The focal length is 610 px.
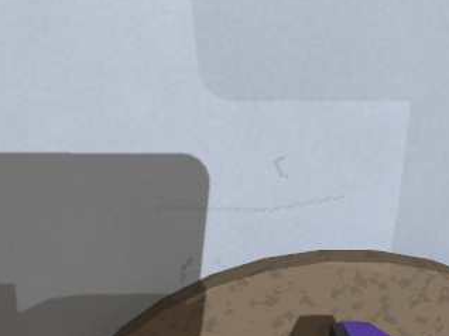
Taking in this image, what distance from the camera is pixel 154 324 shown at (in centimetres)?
9.2

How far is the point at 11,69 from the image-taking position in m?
0.082

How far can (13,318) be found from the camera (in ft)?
0.311

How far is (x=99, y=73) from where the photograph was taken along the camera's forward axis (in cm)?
8.3

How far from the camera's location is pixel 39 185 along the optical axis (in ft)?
0.288

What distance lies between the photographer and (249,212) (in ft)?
0.302
